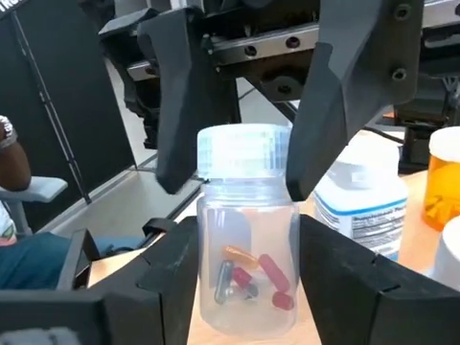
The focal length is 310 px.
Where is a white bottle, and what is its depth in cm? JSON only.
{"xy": [361, 190], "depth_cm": 17.3}
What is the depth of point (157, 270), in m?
0.065
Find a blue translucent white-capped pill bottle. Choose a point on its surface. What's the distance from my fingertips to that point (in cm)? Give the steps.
Where the fingertips would meet: at (244, 226), depth ≈ 10.9 cm
Blue translucent white-capped pill bottle: at (246, 207), depth ≈ 8.3 cm
Forward = object depth - fingertip depth = 8.3 - 10.9 = -2.6 cm
Right of the fingertips ≈ -0.2 cm
Down from the fingertips ≈ -1.0 cm
Distance = √(forward² + right² + down²) = √((-2.6)² + (-0.2)² + (-1.0)²) = 2.8 cm
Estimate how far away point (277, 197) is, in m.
0.086
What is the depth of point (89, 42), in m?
2.136
